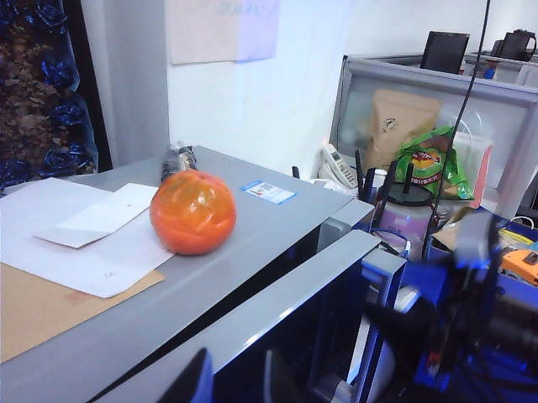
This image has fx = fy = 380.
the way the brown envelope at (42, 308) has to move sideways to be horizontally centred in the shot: right.
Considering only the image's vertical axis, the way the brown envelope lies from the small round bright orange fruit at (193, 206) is down.
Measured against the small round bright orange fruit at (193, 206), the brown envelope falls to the left in the image.
